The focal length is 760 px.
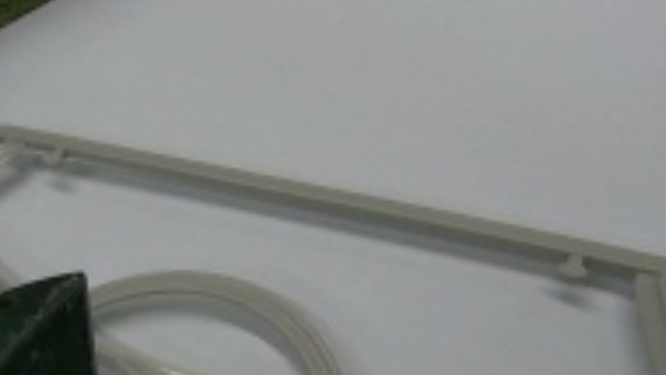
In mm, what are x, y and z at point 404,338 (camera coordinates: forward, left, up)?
(255, -25, -52)

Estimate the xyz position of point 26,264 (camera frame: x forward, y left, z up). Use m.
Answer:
(0.309, 0.124, -0.032)

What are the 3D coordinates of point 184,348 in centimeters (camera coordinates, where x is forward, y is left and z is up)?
(26.5, 5.2, -5.7)

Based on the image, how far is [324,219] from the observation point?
1.001ft

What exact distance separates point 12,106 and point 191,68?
0.094 metres

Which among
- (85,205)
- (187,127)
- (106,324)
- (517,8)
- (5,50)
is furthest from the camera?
(5,50)

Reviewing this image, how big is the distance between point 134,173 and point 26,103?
9.7 centimetres

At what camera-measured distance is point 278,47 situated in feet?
1.340

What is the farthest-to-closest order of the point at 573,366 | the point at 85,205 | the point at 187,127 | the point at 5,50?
the point at 5,50
the point at 187,127
the point at 85,205
the point at 573,366

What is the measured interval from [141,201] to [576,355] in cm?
19.0

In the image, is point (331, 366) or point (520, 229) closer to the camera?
point (331, 366)

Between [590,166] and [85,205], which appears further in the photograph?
[85,205]

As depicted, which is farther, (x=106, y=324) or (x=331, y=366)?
(x=106, y=324)

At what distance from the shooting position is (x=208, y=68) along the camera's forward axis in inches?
15.83

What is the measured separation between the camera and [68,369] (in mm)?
85

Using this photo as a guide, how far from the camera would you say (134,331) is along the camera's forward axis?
0.275m

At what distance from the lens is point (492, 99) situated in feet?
1.144

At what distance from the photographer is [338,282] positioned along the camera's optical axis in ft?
0.916

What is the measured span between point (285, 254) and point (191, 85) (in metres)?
0.135

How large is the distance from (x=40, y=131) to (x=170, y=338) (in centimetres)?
14.7

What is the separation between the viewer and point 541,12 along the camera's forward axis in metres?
0.398

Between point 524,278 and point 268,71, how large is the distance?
0.598 ft

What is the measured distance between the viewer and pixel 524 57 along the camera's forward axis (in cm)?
37.0
